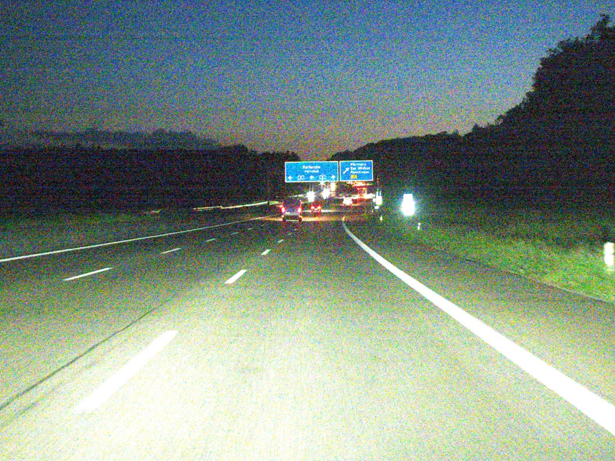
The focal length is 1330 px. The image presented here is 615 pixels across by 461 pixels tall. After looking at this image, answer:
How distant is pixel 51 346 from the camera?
15.1 metres

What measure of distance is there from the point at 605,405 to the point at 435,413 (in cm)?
160

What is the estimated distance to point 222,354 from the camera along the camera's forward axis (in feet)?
47.8

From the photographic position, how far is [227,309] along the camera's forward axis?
69.7ft

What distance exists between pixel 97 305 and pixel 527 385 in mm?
11177

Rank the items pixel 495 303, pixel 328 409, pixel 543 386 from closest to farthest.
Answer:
pixel 328 409 < pixel 543 386 < pixel 495 303

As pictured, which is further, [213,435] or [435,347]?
[435,347]

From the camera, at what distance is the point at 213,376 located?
12.6 meters

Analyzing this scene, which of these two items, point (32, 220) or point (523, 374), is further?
point (32, 220)

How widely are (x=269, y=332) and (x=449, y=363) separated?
3.81 metres

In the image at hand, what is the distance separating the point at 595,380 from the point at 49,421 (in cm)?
547

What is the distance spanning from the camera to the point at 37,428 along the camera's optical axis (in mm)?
9424

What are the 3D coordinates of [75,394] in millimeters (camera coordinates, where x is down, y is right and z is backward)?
(1375, -1955, -11249)

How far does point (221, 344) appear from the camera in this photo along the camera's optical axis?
15715 mm

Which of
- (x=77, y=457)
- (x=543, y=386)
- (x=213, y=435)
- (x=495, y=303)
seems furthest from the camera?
(x=495, y=303)

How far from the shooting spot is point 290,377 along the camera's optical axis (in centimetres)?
1258

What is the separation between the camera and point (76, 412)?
1024 centimetres

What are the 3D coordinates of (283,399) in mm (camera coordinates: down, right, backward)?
(1406, -199, -11143)

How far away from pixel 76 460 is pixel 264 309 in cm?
1314

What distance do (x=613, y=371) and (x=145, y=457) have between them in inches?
254

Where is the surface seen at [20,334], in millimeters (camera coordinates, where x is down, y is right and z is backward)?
(1282, -3567, -16531)

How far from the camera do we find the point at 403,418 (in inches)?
399

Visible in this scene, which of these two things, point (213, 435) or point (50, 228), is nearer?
point (213, 435)
